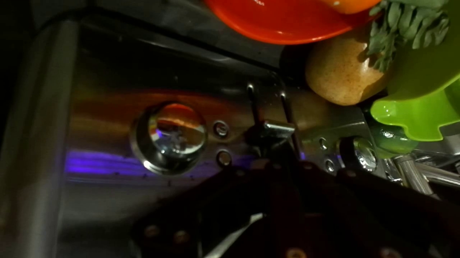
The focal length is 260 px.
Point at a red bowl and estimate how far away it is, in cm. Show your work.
Position in the image: (277, 22)
Opposite edges: (223, 22), (367, 22)
Span in the image = 367 - 223 = 144 px
True span ≈ 8.1 cm
Distance from the camera = focal length * true span / span in the image = 260 * 8.1 / 144 = 14.6 cm
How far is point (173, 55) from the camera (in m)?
0.16
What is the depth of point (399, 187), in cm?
11.0
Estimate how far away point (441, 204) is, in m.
0.10
